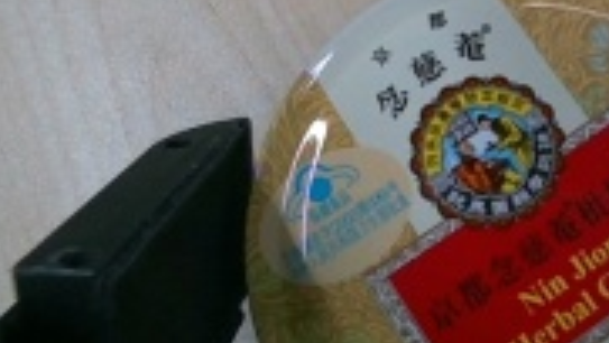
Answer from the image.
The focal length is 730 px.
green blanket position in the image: not in this picture
